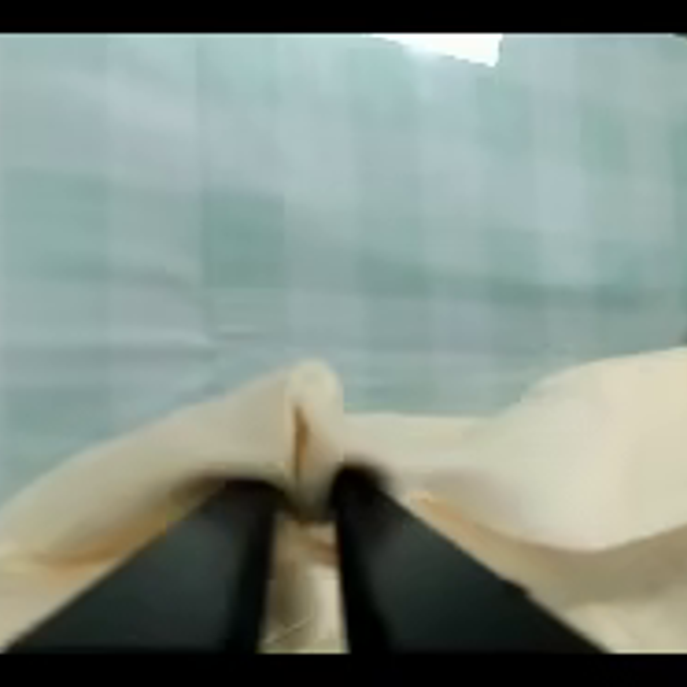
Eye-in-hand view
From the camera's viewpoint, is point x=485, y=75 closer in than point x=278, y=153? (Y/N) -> N
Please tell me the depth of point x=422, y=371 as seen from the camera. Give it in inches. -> 15.8 inches
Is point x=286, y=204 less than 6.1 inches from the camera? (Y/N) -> N
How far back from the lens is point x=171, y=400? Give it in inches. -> 13.1 inches
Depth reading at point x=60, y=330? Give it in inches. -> 12.3 inches
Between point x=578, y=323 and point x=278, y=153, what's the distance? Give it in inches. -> 7.3 inches
